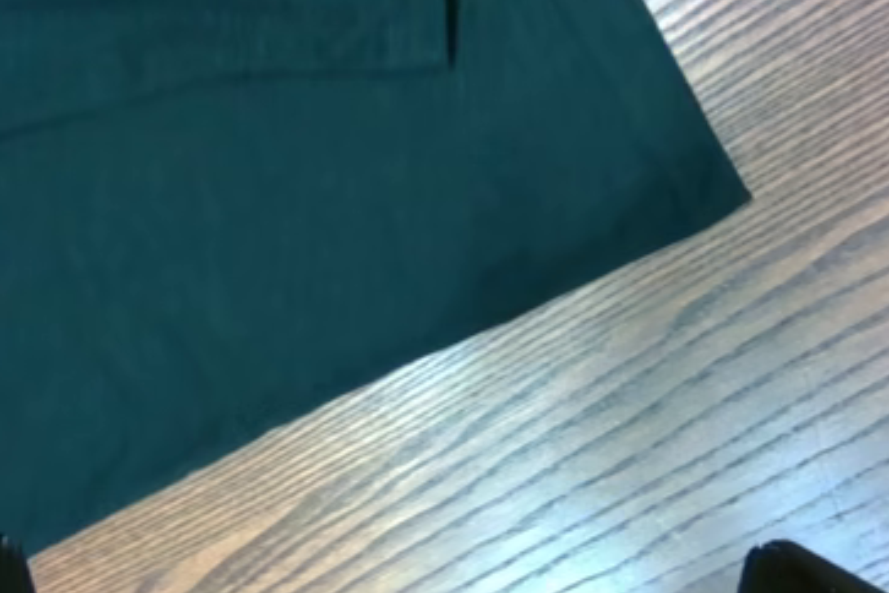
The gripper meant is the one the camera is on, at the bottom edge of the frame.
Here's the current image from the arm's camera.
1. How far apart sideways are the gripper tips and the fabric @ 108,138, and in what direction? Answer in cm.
left 10.1cm
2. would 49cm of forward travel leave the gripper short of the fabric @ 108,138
no
